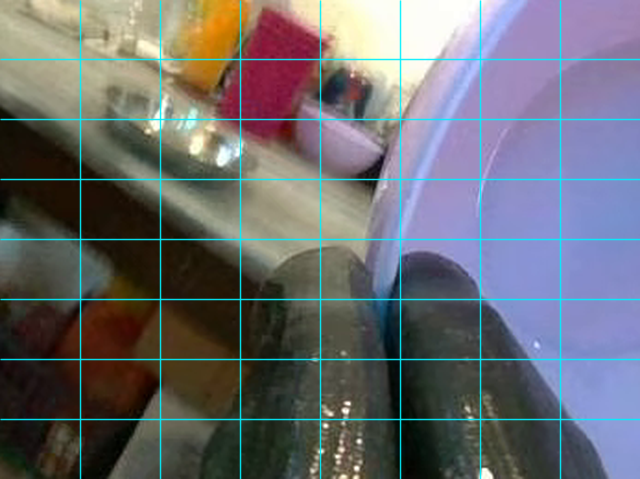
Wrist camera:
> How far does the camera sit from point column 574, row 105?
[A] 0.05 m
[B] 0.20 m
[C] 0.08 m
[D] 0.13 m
[D]
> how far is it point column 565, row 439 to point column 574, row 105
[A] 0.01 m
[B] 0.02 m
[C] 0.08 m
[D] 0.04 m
[C]
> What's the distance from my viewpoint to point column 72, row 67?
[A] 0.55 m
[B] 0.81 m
[B]
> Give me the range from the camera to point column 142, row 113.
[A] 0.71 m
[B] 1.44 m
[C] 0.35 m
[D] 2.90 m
[A]
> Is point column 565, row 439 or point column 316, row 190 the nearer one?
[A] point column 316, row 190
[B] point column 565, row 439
[B]
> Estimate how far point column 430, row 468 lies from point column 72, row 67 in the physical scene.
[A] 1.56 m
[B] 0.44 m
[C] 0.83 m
[C]
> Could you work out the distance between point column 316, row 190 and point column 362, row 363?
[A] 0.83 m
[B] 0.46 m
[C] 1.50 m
[A]
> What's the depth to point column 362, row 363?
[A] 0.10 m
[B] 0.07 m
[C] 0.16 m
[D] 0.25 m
[B]
